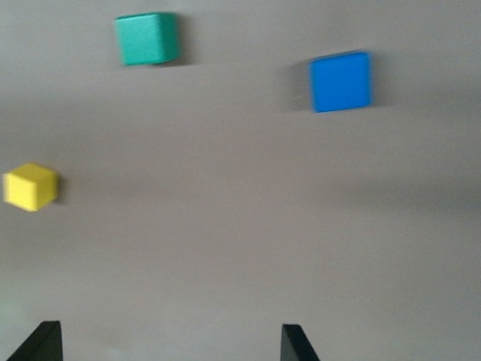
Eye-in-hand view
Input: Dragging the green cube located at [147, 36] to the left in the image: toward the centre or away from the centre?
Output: Away from the centre
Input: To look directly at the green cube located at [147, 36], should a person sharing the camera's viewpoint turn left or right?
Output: Left
